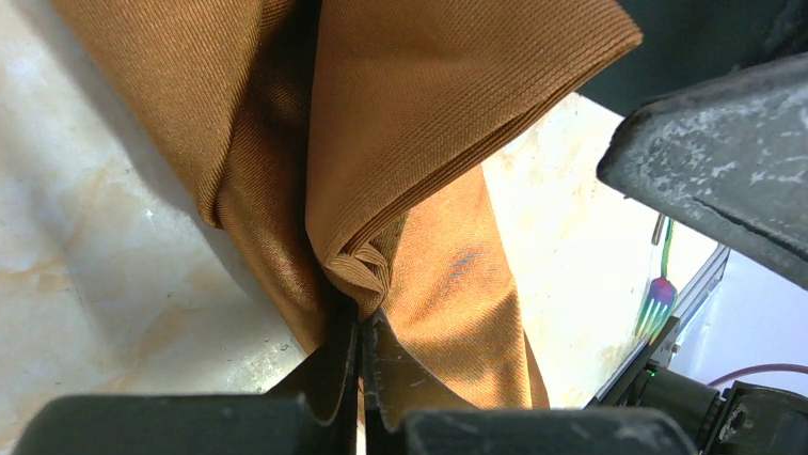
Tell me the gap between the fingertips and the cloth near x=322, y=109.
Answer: Roughly 0.070 m.
